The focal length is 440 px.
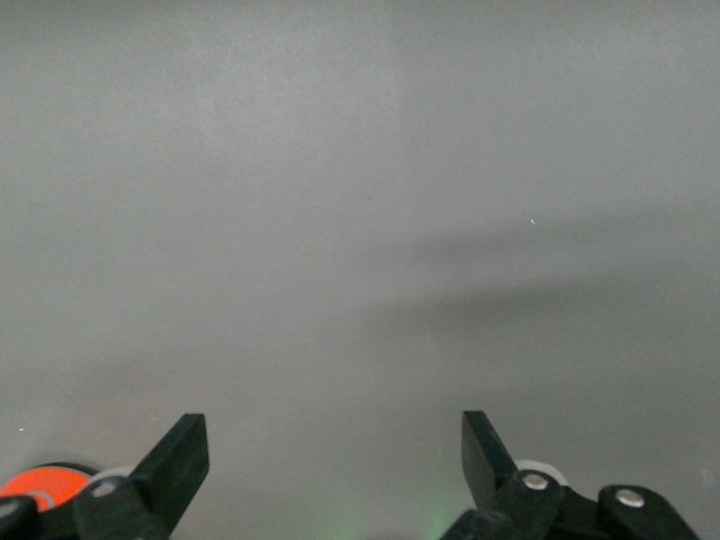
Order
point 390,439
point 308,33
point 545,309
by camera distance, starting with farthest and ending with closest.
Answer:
point 390,439 > point 545,309 > point 308,33

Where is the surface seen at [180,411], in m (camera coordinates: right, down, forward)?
(-0.245, 0.183, 0.582)

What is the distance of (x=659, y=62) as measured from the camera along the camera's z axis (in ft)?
1.487

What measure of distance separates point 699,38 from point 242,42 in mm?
472

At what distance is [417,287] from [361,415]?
192 mm

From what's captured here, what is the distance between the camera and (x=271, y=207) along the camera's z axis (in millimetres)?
503

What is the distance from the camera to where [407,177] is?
0.491 metres

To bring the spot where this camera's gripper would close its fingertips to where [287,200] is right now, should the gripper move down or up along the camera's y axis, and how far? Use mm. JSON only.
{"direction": "up", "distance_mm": 147}

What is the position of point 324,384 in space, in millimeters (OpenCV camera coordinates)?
(-51, 142, 567)

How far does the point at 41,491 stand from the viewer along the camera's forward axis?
1.862 feet

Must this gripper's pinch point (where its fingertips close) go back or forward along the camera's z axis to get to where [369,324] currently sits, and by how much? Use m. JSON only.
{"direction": "forward", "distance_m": 0.378}

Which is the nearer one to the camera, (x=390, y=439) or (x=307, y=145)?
(x=307, y=145)

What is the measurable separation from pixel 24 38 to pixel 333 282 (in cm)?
41.8

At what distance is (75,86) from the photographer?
46.9 cm

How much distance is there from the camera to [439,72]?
0.459 m

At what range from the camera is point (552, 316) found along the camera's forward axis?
53.4 centimetres

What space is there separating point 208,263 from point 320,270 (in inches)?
5.29

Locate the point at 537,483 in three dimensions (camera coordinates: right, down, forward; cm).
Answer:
(4.2, 5.1, 10.5)

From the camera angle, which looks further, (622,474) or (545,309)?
(622,474)

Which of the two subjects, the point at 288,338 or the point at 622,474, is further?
the point at 622,474

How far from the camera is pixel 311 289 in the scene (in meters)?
0.531

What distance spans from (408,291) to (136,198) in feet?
1.107

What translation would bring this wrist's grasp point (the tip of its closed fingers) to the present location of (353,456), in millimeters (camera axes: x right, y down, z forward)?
(-3, 187, 433)

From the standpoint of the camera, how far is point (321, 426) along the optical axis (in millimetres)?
585

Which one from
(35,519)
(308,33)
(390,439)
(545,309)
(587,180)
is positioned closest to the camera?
(35,519)

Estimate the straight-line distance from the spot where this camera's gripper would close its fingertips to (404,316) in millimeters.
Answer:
379

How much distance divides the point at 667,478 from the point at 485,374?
308mm
